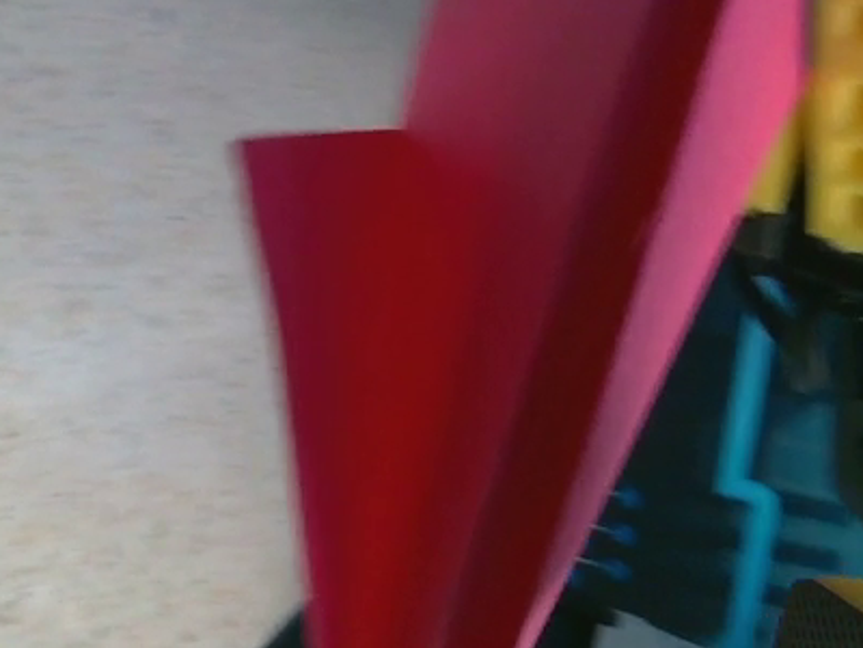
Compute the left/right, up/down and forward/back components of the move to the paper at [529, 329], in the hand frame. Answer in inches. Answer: Right: 0.6 in, up: 1.4 in, forward: 0.1 in.
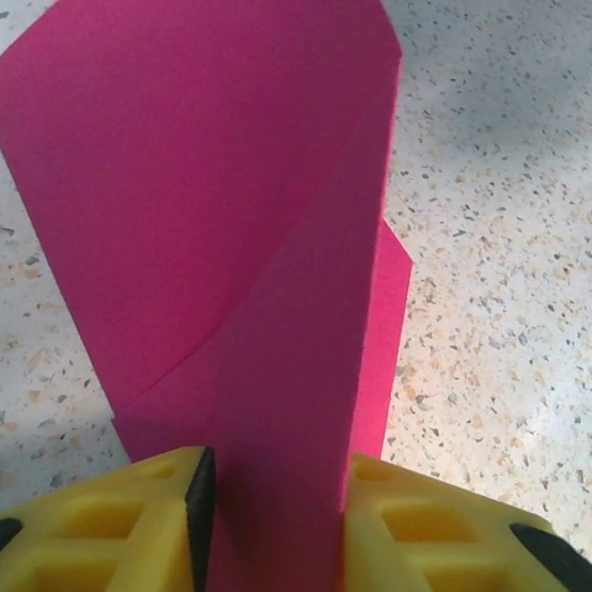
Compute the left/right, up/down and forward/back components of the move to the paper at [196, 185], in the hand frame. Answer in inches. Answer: Left: 0.6 in, up: 1.8 in, forward: 1.7 in.
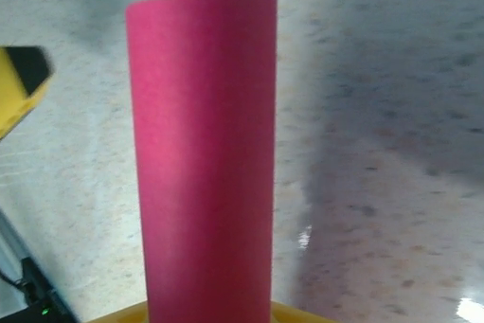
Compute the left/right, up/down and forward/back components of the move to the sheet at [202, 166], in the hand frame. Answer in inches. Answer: Left: 0.1 in, up: 2.0 in, back: 0.9 in.
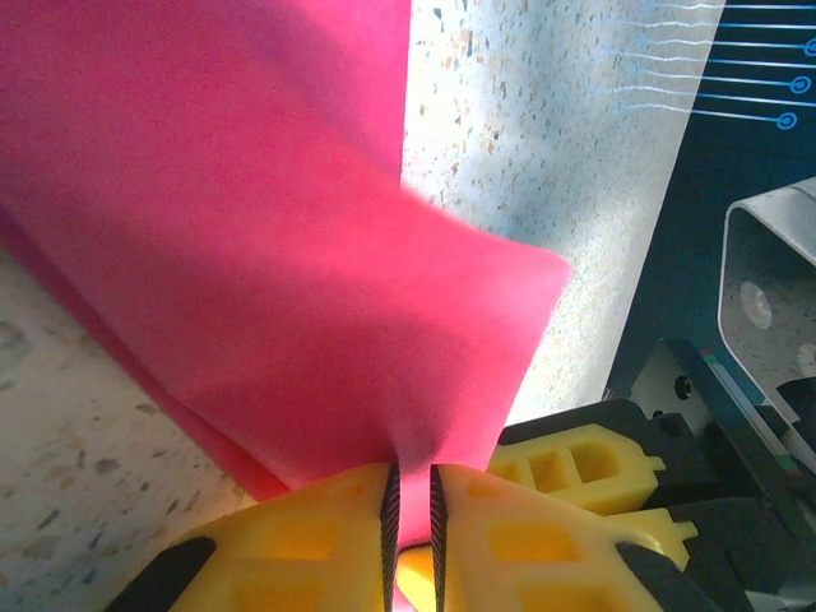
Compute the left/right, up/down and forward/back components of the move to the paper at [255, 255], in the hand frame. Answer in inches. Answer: Left: 0.8 in, up: 1.9 in, back: 0.3 in.
